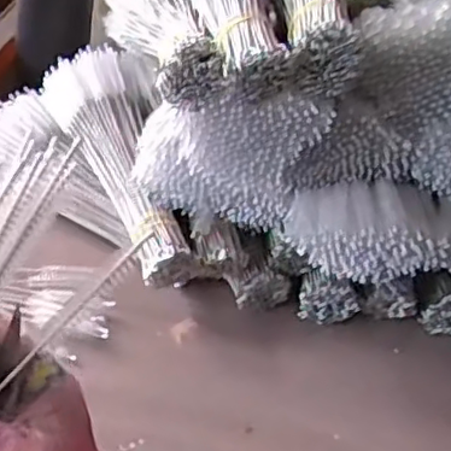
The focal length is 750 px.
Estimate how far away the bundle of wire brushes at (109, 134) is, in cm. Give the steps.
Edges: (74, 56), (198, 273)
Physical size ~ 21.9 cm
Size in the image = sqrt((198 - 74)**2 + (273 - 56)**2) = 250 px
Distance from the camera = focal length * physical size / size in the image = 750 * 21.9 / 250 = 65.7 cm
